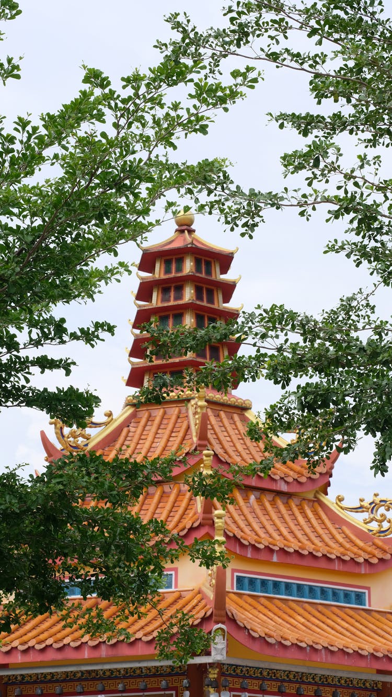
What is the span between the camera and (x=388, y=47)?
1787cm

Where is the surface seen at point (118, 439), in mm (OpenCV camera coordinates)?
(-1380, 1628, 32750)

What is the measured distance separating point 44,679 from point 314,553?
4.59 metres

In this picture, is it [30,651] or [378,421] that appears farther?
[30,651]

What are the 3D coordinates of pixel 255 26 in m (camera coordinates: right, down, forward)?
(0.59, -3.23, 18.33)

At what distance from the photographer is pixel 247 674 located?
80.5 ft

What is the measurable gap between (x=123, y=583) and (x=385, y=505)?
14.7 metres

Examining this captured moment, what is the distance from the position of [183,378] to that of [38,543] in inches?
136

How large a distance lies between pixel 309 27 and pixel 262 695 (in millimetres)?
10367

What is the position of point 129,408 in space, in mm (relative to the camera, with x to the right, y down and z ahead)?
(-1236, 1106, 33937)

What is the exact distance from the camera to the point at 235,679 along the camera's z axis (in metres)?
24.4

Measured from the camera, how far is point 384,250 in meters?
17.7

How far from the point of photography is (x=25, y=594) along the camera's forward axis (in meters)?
16.5

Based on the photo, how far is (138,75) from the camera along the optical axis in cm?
1609

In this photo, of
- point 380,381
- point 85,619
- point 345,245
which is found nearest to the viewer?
point 380,381

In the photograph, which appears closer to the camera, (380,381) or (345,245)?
(380,381)

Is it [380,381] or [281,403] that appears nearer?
[380,381]

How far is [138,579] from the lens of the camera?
54.6ft

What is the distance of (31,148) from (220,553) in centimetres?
499

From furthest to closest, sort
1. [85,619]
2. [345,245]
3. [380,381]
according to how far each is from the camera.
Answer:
[85,619] > [345,245] > [380,381]

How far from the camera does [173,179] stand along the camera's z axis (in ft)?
57.4

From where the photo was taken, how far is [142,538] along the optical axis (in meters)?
16.6

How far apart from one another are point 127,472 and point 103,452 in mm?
15344
